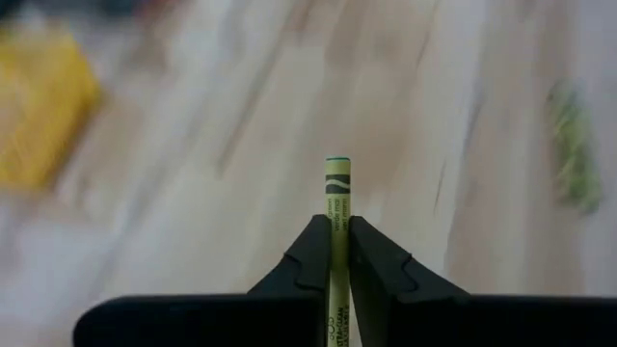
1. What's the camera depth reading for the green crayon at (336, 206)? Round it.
10 cm
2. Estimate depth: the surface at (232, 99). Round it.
29 cm
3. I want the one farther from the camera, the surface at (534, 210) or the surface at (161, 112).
the surface at (161, 112)
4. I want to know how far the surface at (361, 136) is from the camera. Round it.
25 cm
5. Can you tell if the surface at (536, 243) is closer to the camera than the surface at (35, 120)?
yes
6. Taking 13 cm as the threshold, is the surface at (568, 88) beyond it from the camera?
yes
